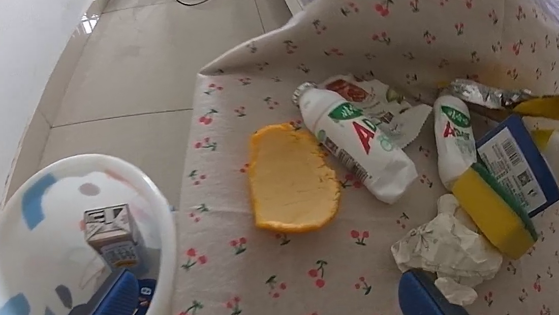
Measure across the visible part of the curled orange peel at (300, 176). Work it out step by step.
Actual size ≈ 6.3 cm
Endpoints: (247, 183), (337, 172)
Size in the image = √((337 − 247)² + (183 − 172)²) = 91 px
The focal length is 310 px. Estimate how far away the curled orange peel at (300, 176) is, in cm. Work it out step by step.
Depth = focal length × actual size / size in the image = 310 × 6.3 / 91 = 21.5 cm
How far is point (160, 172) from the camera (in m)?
0.609
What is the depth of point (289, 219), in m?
0.196
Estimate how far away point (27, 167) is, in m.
0.533
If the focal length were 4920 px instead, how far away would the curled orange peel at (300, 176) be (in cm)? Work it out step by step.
Depth = focal length × actual size / size in the image = 4920 × 6.3 / 91 = 340.6 cm
